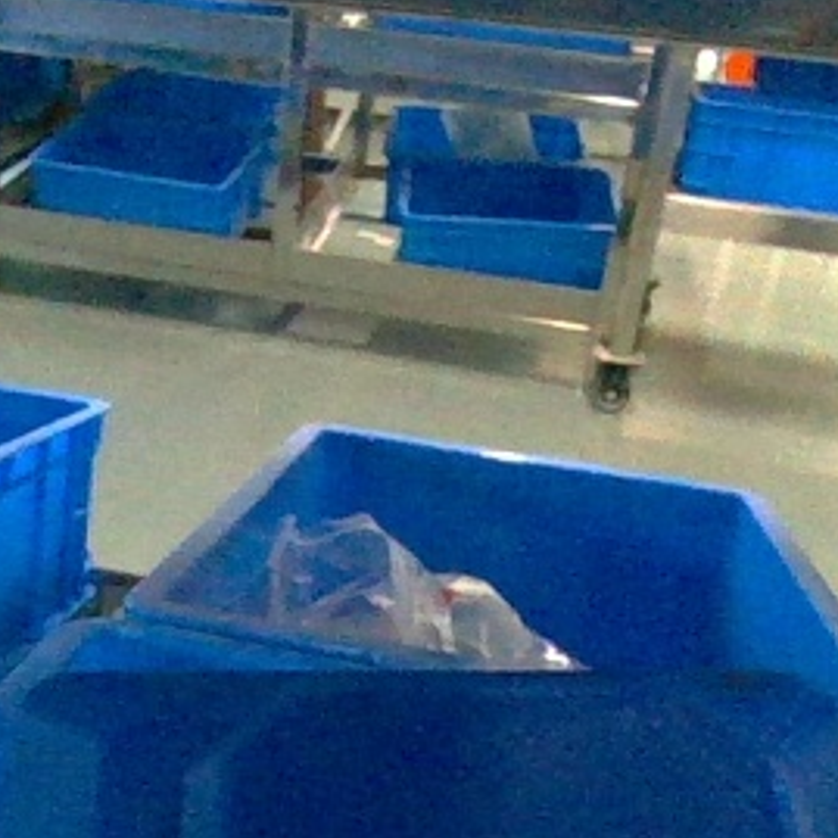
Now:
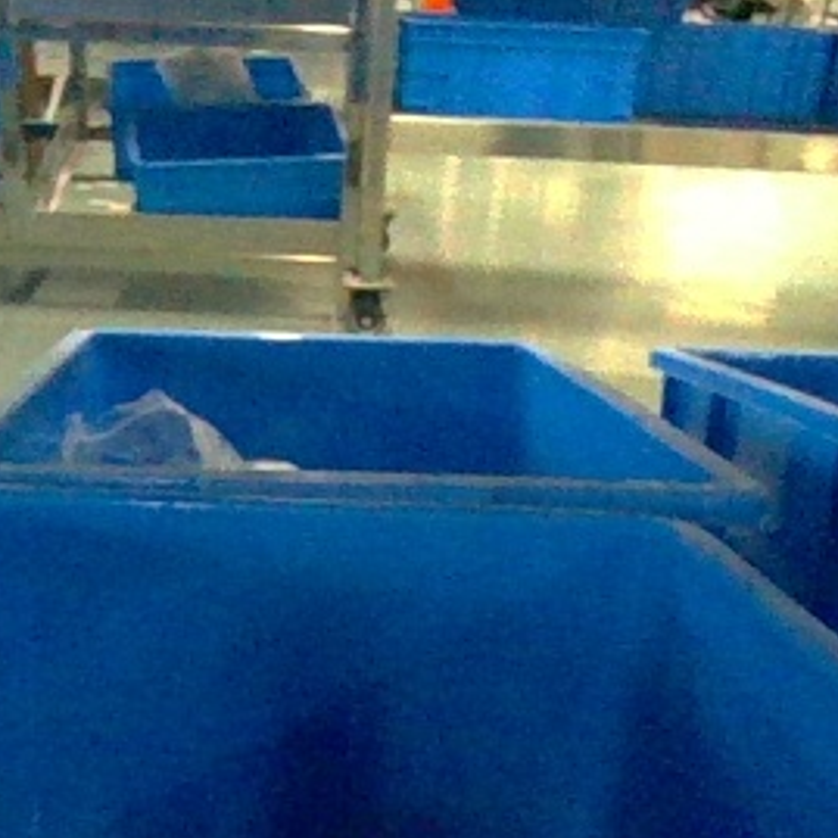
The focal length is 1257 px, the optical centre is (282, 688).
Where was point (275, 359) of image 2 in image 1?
[493, 476]
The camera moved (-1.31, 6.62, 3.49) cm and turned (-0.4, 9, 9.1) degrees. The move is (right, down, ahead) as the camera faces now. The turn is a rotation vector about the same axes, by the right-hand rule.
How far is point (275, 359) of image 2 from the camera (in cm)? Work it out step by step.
In image 1: (493, 476)
Lens distortion: small
With the camera's turn undone = (493, 476) rotated by (0.4, -9, -9.1) degrees = (258, 455)
Shift in y = 455 − 359 = 96 px
Pixels from centre = 455 − 688 = -233 px
Depth = (focal length × move down − pixels from centre × move ahead) ÷ shift = (1257 × 6.62 − (-233) × 3.49) ÷ 96 = (8321.34 − (-813.17)) ÷ 96 = 9134.51 ÷ 96 = 95.2 cm
